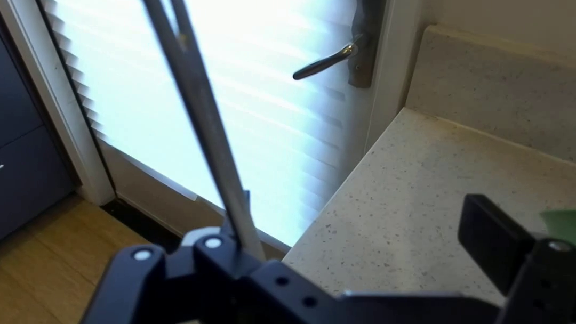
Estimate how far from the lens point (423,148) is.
434 millimeters

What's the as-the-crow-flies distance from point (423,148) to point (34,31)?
1148 millimeters

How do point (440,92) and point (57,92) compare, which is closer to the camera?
Point (440,92)

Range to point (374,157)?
423 millimeters

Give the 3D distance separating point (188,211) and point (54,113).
548 millimeters

